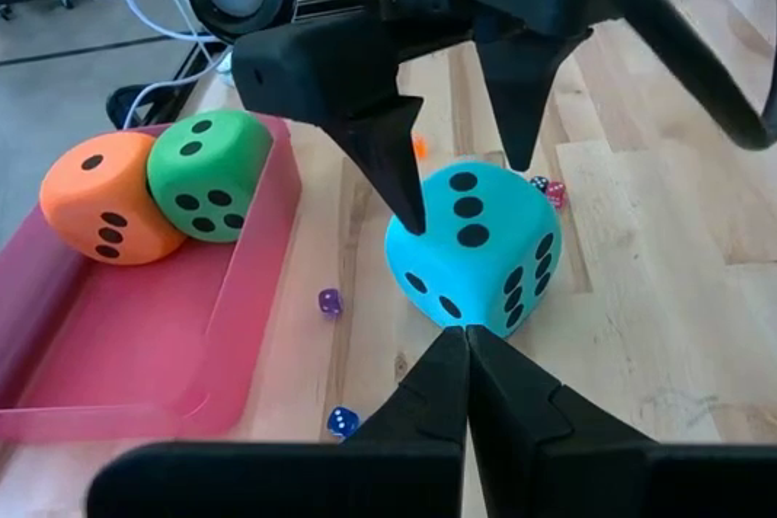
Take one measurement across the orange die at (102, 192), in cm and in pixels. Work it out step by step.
Physical span: about 10.1 cm
Edges: (87, 140), (125, 264)
Span in the image = sqrt((125 - 87)^2 + (264 - 140)^2) = 130 px
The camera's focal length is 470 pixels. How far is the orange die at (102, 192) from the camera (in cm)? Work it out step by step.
Distance from the camera = focal length * physical span / span in the image = 470 * 10.1 / 130 = 36.5 cm
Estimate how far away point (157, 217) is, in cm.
36.3
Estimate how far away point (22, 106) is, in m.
2.55
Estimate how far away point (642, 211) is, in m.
0.34
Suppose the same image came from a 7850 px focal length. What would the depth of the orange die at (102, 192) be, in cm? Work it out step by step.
Distance from the camera = focal length * physical span / span in the image = 7850 * 10.1 / 130 = 609.9 cm
